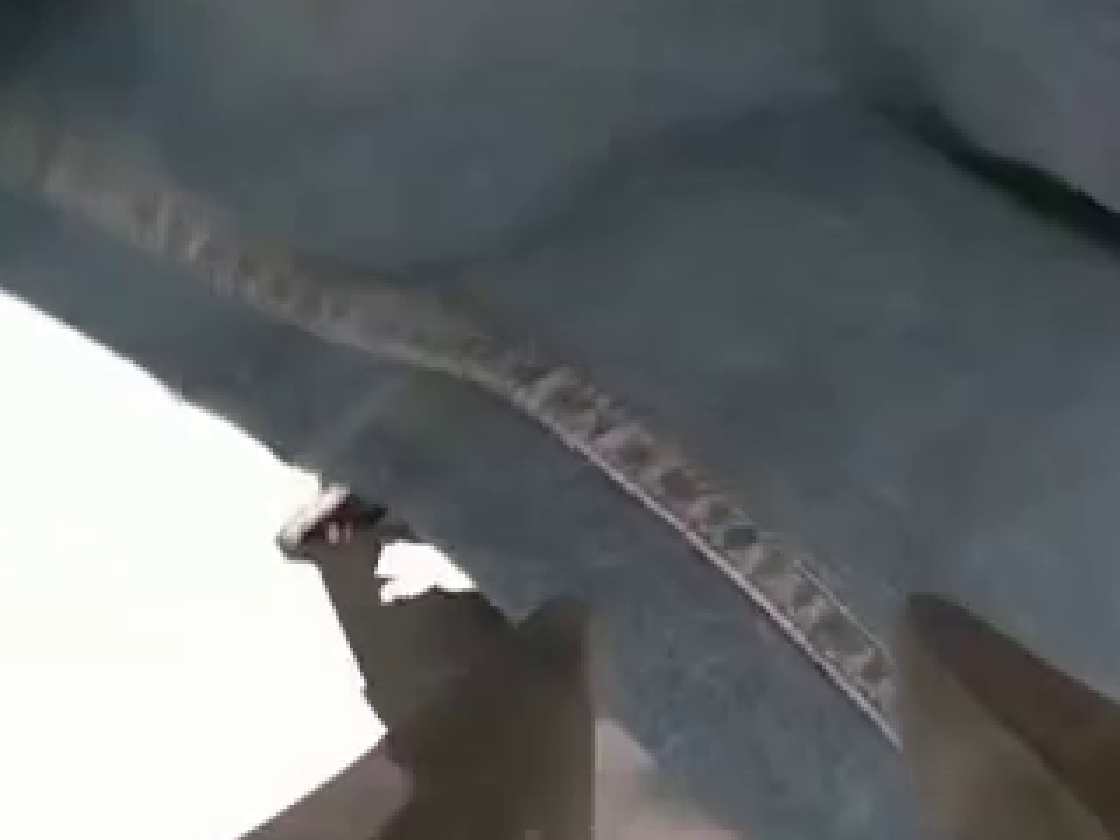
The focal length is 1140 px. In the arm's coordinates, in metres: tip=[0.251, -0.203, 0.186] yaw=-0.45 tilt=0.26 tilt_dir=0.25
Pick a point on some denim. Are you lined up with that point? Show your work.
Denim: pixel (635, 166)
Where the gripper would land: (602, 478)
Error right in the image ≈ 0.013 m
Error up in the image ≈ 0.052 m
Image right, in the arm's axes = (cos(yaw), sin(yaw)) = (cos(-0.45), sin(-0.45)) = (0.900, -0.435)
Image up, in the arm's axes = (-sin(yaw), cos(yaw)) = (0.435, 0.900)
Move = error right · image right + error up · image up = 0.013 · (0.900, -0.435) + 0.052 · (0.435, 0.900) = (0.034, 0.041) m
New position = tip + move = (0.251, -0.203) + (0.034, 0.041) = (0.285, -0.162) m
Length of the move = √(0.034² + 0.041²) = 0.053 m
Lined up (within 0.02 m)? 0.053 ≥ 0.02, so no
